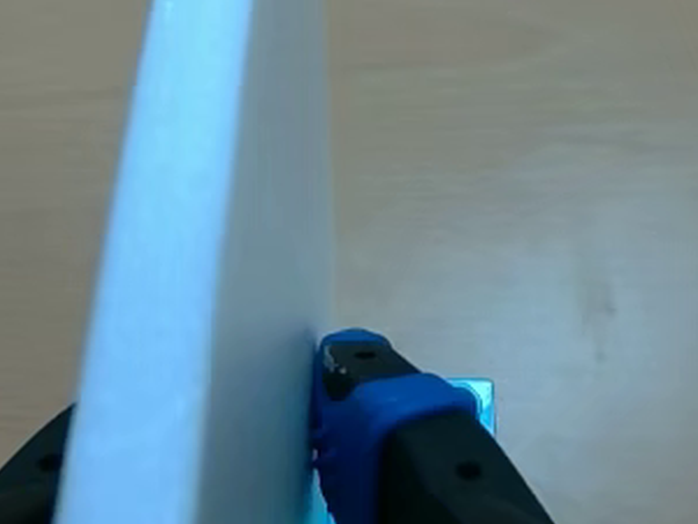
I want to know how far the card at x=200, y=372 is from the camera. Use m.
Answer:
roughly 0.064 meters
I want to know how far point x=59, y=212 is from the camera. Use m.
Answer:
roughly 0.226 meters
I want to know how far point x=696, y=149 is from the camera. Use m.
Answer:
roughly 0.228 meters
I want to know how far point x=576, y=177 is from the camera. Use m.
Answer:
roughly 0.225 meters
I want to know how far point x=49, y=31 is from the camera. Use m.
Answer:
roughly 0.258 meters
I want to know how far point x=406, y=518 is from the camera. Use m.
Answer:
roughly 0.096 meters
